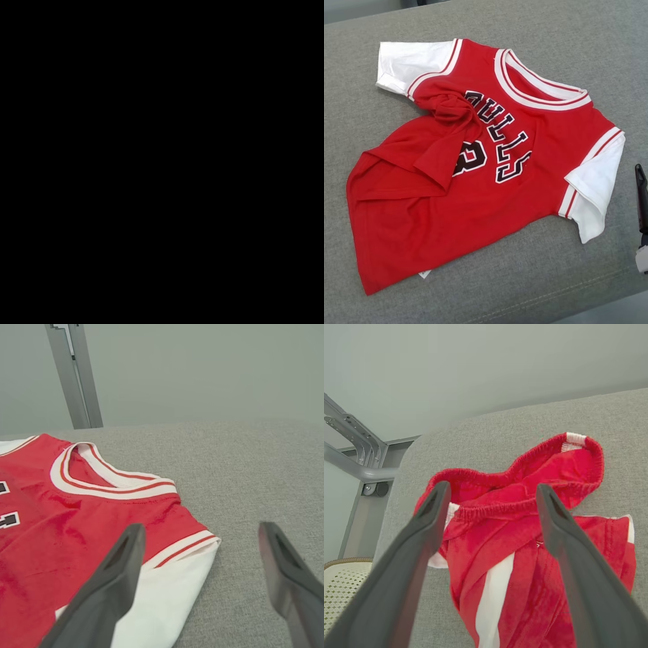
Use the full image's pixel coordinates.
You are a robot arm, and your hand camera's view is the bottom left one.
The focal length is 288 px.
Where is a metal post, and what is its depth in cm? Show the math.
Pixel: (68, 364)
Edge pixels: (55, 365), (89, 358)
Span in the image = √((89 − 55)² + (365 − 358)²) = 35 px
Actual span ≈ 7.0 cm
Depth = focal length × actual span / span in the image = 288 × 7.0 / 35 = 57.6 cm
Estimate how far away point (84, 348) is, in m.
0.581
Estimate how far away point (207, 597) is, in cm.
19.2
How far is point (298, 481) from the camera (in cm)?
30.2
